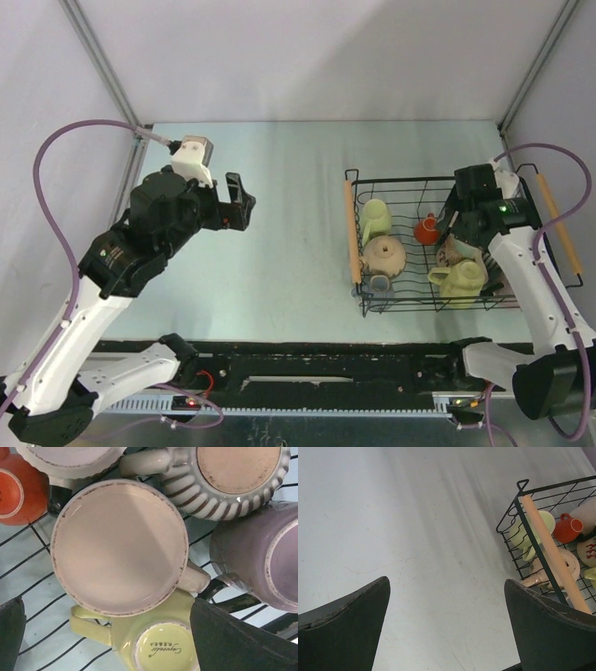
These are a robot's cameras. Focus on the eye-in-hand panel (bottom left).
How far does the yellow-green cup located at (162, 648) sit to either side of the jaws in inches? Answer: I'd say 1.5 in right.
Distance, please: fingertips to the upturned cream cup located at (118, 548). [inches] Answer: Around 1.2 in, I'd say.
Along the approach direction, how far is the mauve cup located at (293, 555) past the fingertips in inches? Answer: Around 2.3 in to go.
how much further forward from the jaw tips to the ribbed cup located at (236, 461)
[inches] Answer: 4.1 in along the approach axis.
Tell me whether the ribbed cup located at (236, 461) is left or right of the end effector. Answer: Should be right.
